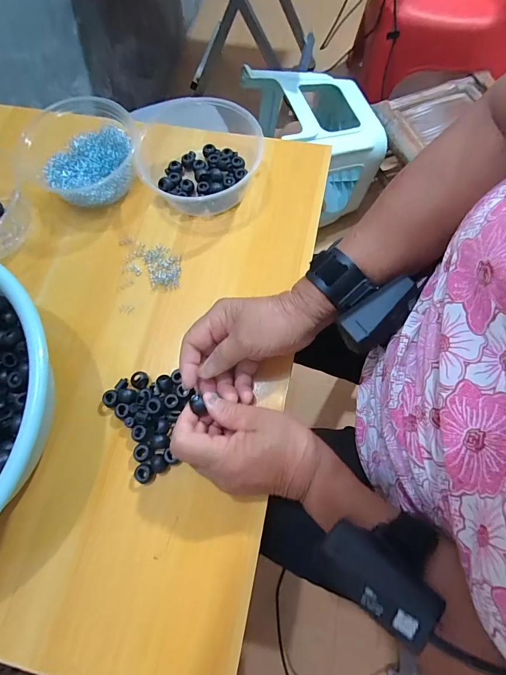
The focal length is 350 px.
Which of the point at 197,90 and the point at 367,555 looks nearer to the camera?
the point at 367,555

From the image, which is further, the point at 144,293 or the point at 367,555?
the point at 144,293

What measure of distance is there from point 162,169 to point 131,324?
20.9 centimetres

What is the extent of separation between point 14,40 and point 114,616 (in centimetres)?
92.4

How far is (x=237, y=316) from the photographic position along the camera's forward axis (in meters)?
0.32

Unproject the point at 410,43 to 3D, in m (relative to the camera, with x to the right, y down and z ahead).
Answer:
(0.392, -0.731, 0.875)

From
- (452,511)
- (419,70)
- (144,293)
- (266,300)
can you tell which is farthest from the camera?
(419,70)

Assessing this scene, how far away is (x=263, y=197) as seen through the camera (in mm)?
437

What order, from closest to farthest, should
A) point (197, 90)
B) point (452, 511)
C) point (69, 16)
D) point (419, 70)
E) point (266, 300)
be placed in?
point (452, 511)
point (266, 300)
point (69, 16)
point (419, 70)
point (197, 90)

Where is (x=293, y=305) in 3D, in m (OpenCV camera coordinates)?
(0.035, -0.029, 0.310)

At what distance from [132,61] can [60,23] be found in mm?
357

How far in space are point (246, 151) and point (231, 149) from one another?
19mm

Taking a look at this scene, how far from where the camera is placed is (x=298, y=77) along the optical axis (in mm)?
805

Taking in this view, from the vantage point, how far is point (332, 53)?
3.452 feet

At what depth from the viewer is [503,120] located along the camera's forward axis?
24.6 cm

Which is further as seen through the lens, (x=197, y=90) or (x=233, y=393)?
(x=197, y=90)

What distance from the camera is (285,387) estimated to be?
35.3 cm

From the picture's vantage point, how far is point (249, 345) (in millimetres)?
306

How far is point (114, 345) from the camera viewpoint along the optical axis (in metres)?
0.39

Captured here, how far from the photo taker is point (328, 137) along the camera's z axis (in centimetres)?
74.4

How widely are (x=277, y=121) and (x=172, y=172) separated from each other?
80.6 cm

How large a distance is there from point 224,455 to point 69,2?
3.066 ft

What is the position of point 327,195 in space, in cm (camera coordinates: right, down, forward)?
(22.0, -42.0, 103.8)
